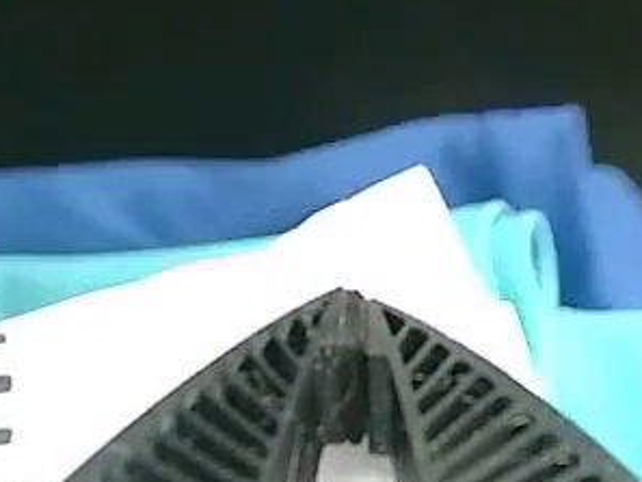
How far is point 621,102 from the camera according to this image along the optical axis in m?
0.270

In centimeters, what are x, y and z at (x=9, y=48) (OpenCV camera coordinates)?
(-7.4, -4.6, 23.8)

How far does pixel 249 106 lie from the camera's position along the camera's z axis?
0.812 ft

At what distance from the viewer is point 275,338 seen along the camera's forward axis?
0.118 meters

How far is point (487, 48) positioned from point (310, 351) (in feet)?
0.563

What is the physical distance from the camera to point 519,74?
0.267 m

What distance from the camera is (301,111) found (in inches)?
9.84

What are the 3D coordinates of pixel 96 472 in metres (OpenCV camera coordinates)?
(-0.021, 0.021, 0.096)

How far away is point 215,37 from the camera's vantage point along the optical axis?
0.252m

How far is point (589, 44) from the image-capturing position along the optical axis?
0.275 m

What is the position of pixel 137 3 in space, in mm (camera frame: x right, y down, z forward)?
(-47, -61, 251)

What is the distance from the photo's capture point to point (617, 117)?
0.268 metres

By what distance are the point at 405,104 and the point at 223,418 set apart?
164 mm

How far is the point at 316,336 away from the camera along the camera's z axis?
12.0 centimetres

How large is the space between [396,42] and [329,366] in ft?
0.526
